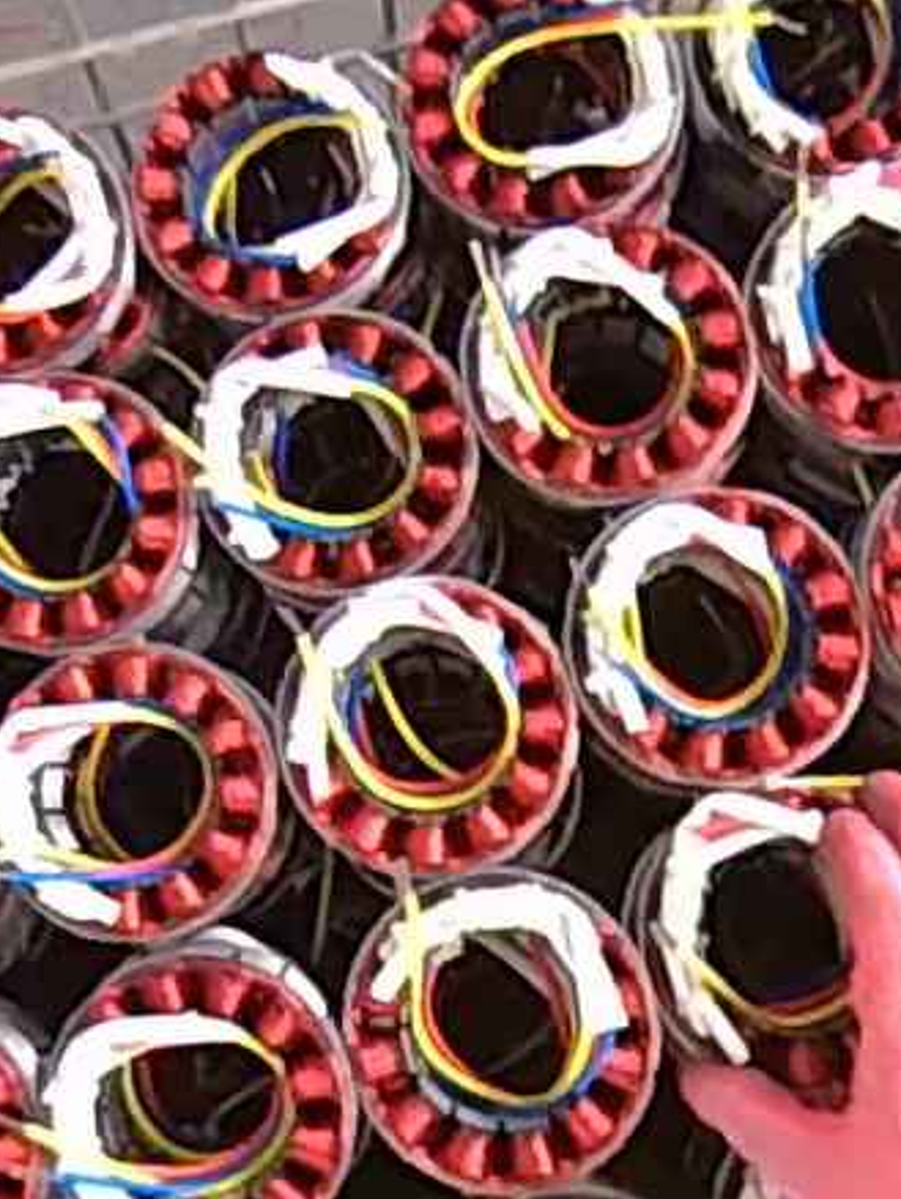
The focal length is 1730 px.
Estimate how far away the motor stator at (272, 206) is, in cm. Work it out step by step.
Edge pixels: (133, 189), (412, 189)
True size ≈ 9.0 cm
Apparent size = 412 - 133 = 279 px
Distance from the camera = focal length · true size / apparent size = 1730 · 9.0 / 279 = 55.8 cm
